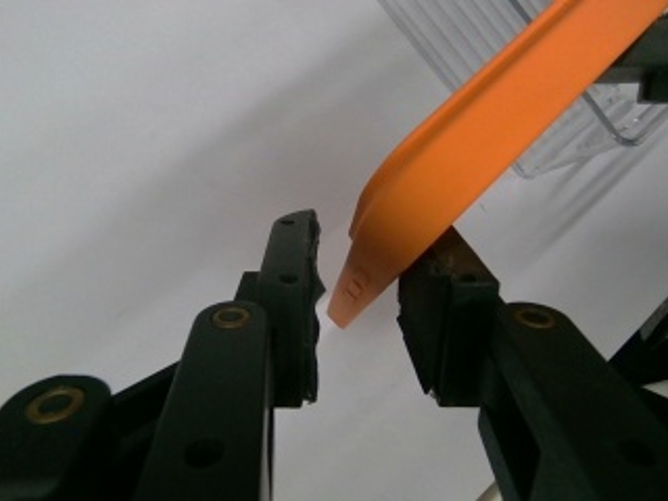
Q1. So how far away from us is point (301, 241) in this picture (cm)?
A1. 9.5 centimetres

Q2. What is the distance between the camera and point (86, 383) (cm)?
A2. 6.2 centimetres

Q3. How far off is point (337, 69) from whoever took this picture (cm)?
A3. 25.4 centimetres

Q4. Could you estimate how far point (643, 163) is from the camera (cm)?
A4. 28.9 centimetres

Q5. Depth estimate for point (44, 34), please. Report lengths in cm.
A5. 22.5 centimetres

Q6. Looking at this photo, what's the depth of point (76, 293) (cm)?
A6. 21.9 centimetres

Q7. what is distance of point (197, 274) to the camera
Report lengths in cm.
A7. 23.1 centimetres

